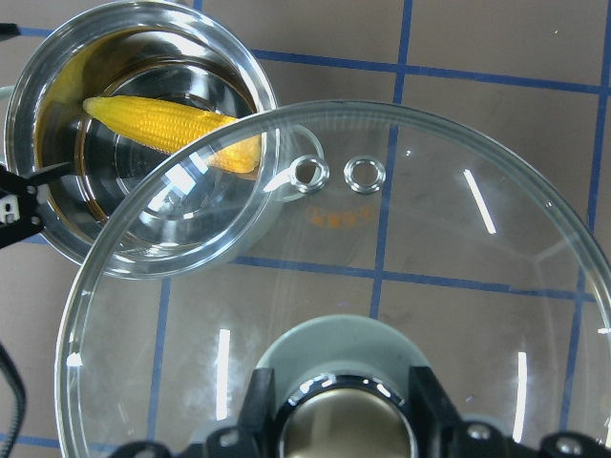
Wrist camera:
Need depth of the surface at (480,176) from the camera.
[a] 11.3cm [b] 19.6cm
b
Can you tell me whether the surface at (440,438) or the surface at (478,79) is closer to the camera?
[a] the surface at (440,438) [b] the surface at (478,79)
a
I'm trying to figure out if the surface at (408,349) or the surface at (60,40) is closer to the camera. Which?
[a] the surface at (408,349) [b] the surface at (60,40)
a
